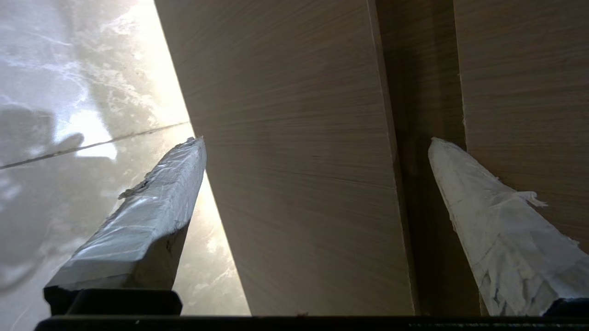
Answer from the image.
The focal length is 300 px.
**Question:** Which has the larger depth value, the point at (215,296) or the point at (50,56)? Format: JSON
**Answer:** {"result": "point at (215,296)"}

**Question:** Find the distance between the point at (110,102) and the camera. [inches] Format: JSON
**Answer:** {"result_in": 18.3}

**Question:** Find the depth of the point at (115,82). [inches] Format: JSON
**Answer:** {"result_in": 18.4}

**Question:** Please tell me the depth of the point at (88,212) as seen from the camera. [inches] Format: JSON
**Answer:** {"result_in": 17.8}

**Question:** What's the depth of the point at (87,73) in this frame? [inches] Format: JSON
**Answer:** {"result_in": 17.5}

